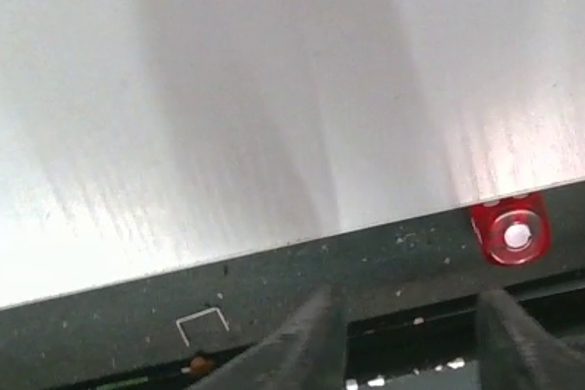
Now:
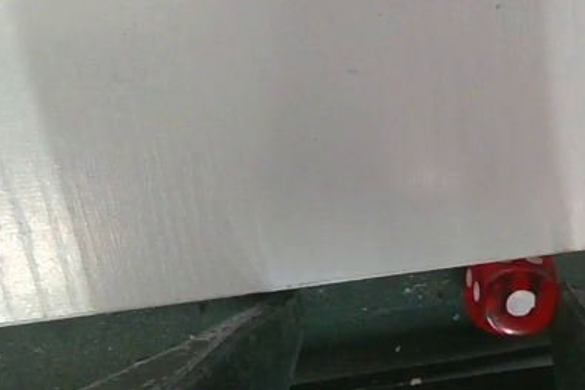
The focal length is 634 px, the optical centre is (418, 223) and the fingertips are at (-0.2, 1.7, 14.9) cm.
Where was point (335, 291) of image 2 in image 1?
[339, 245]
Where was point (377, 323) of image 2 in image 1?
[378, 271]
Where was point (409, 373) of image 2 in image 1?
[413, 313]
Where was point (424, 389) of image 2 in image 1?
[425, 326]
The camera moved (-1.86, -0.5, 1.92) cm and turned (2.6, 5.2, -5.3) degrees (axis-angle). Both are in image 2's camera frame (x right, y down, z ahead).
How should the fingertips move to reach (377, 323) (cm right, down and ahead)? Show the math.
Same point in image 1: (378, 271)
Lens distortion: small
With the camera's turn undone = (378, 271) rotated by (-2.6, -5.2, 5.3) degrees = (314, 294)
Disparity in x = 314 - 377 = -63 px
Pixels from centre = 314 - 418 = -104 px
Depth = (focal length * move right - pixels from centre * move ahead) / disparity = (634 * (-1.86) - (-104) * 1.92) / (-63) = (-1179.24 - (-199.68)) / (-63) = -979.56 / (-63) = 15.5 cm
Right of the camera = (x - centre x) * depth / focal length = (377 - 418) * 15.5 / 634 = -1.0 cm
Down from the camera = (y - centre y) * depth / focal length = (323 - 223) * 15.5 / 634 = 2.4 cm
From the fingertips = (right, down, depth) - fingertips = (-1.0, 2.4, 15.5) - (-0.2, 1.7, 14.9) = (-0.8, 0.7, 0.6) cm
Would the fingertips close on that exact spot? yes
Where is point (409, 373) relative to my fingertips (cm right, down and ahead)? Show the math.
Same point in image 1: (413, 313)
Lens distortion: small
With the camera's turn undone = (413, 313) rotated by (-2.6, -5.2, 5.3) degrees = (345, 340)
Disparity in x = 345 - 409 = -64 px
Pixels from centre = 345 - 418 = -73 px
Depth = (focal length * move right - pixels from centre * move ahead) / disparity = (634 * (-1.86) - (-73) * 1.92) / (-64) = (-1179.24 - (-140.16)) / (-64) = -1039.08 / (-64) = 16.2 cm
Right of the camera = (x - centre x) * depth / focal length = (409 - 418) * 16.2 / 634 = -0.2 cm
Down from the camera = (y - centre y) * depth / focal length = (373 - 223) * 16.2 / 634 = 3.8 cm
From the fingertips = (right, down, depth) - fingertips = (-0.2, 3.8, 16.2) - (-0.2, 1.7, 14.9) = (0.0, 2.1, 1.3) cm
Would the fingertips close on that exact spot? no
